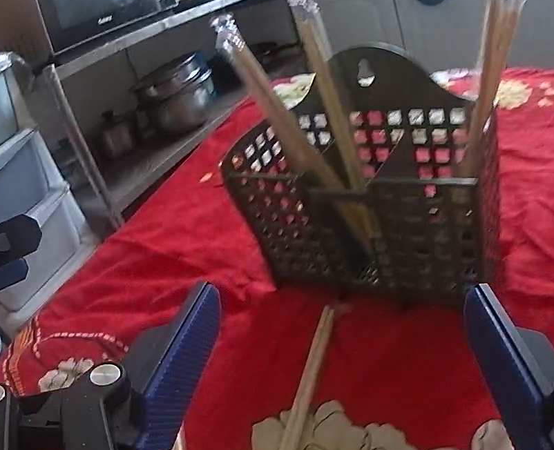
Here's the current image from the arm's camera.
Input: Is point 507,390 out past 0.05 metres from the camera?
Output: yes
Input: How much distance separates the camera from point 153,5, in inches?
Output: 41.9
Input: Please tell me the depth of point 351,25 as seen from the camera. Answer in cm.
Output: 159.9
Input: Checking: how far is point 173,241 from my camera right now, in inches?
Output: 17.2
